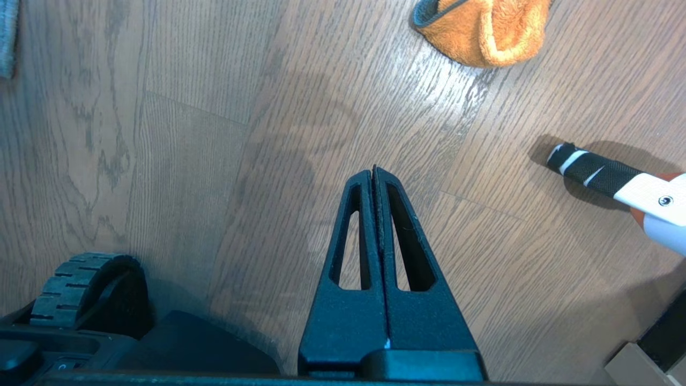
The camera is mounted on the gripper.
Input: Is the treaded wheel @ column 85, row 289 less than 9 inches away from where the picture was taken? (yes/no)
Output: No
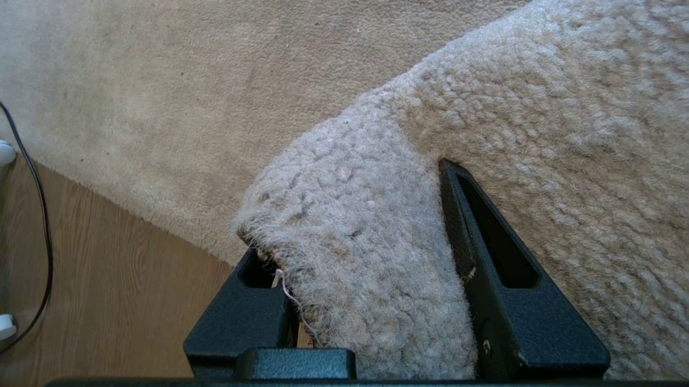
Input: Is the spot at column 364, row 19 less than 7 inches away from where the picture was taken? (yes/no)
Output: No
